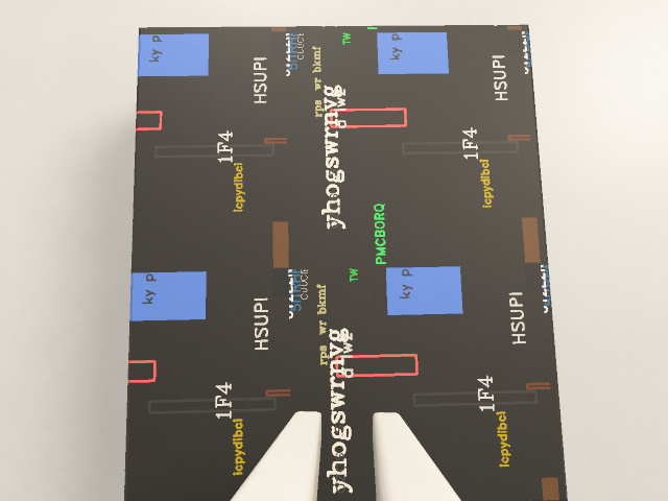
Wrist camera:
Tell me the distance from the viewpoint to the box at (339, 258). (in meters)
around 0.149m
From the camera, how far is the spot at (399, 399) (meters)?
around 0.144m
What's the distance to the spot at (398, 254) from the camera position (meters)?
around 0.150m
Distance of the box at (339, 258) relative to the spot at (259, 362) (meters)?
around 0.033m
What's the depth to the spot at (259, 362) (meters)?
around 0.145m
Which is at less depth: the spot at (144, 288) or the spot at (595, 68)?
the spot at (144, 288)
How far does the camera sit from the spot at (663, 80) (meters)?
around 0.204m
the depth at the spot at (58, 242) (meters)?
around 0.190m
